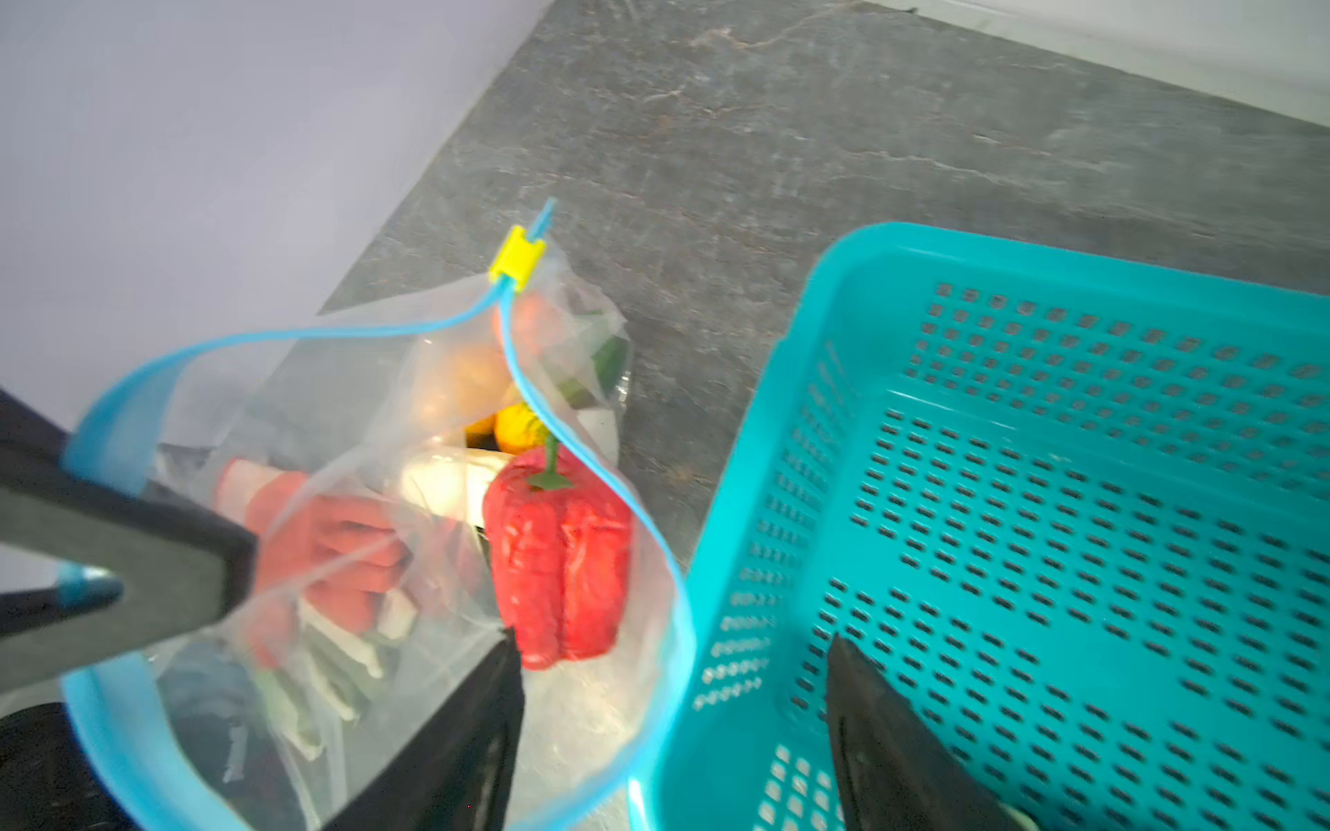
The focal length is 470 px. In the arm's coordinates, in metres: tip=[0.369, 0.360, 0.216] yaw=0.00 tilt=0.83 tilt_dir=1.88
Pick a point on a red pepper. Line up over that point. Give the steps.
Red pepper: at (562, 561)
Spot straight below the gripper: (760, 605)
Error right in the picture ≈ -0.067 m
Error up in the picture ≈ 0.019 m
Picture right, in the arm's axes = (cos(yaw), sin(yaw)) = (cos(0.00), sin(0.00)) = (1.000, 0.000)
Picture up, in the arm's axes = (-sin(yaw), cos(yaw)) = (0.000, 1.000)
Move = error right × picture right + error up × picture up = -0.067 × (1.000, 0.000) + 0.019 × (0.000, 1.000) = (-0.067, 0.019) m
Goal = tip + move = (0.369, 0.360) + (-0.067, 0.019) = (0.302, 0.379) m
Distance to move = √((-0.067)² + 0.019²) = 0.070 m
Lined up already (within 0.02 m)? 0.070 ≥ 0.02, so no
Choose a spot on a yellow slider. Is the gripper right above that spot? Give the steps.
Yellow slider: at (517, 253)
Spot straight below the gripper: (760, 605)
Error right in the picture ≈ -0.033 m
Error up in the picture ≈ 0.087 m
Picture right, in the arm's axes = (cos(yaw), sin(yaw)) = (cos(0.00), sin(0.00)) = (1.000, 0.000)
Picture up, in the arm's axes = (-sin(yaw), cos(yaw)) = (0.000, 1.000)
Move = error right × picture right + error up × picture up = -0.033 × (1.000, 0.000) + 0.087 × (0.000, 1.000) = (-0.033, 0.087) m
Goal = tip + move = (0.369, 0.360) + (-0.033, 0.087) = (0.336, 0.447) m
Distance to move = √((-0.033)² + 0.087²) = 0.093 m
Lined up (within 0.02 m)? 0.093 ≥ 0.02, so no
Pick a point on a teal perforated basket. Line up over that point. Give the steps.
Teal perforated basket: at (1008, 251)
Spot straight below the gripper: (760, 605)
Error right in the picture ≈ 0.113 m
Error up in the picture ≈ 0.128 m
Picture right, in the arm's axes = (cos(yaw), sin(yaw)) = (cos(0.00), sin(0.00)) = (1.000, 0.000)
Picture up, in the arm's axes = (-sin(yaw), cos(yaw)) = (0.000, 1.000)
Move = error right × picture right + error up × picture up = 0.113 × (1.000, 0.000) + 0.128 × (0.000, 1.000) = (0.113, 0.128) m
Goal = tip + move = (0.369, 0.360) + (0.113, 0.128) = (0.482, 0.488) m
Distance to move = √(0.113² + 0.128²) = 0.171 m
Lined up already (within 0.02 m)? 0.171 ≥ 0.02, so no
